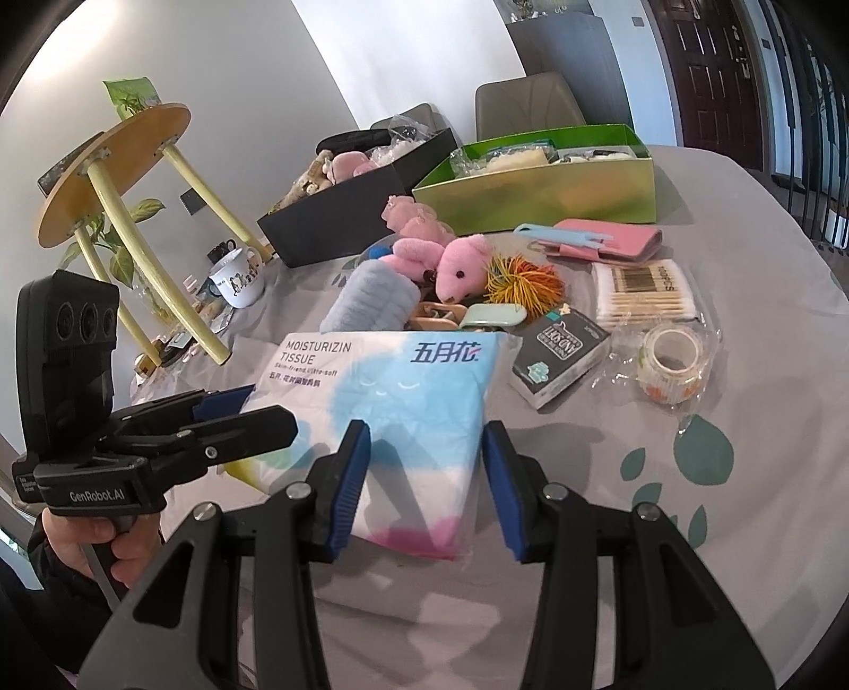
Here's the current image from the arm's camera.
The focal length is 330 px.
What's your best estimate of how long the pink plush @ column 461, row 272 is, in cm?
~5.6 centimeters
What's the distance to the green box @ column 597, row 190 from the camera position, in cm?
~26.2 centimeters
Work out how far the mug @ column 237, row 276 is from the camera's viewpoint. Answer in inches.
~19.1 inches
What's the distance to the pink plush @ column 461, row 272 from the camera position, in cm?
~25.2 centimeters
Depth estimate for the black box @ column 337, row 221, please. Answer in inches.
~17.0 inches
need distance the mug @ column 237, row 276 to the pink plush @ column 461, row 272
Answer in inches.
~16.9 inches
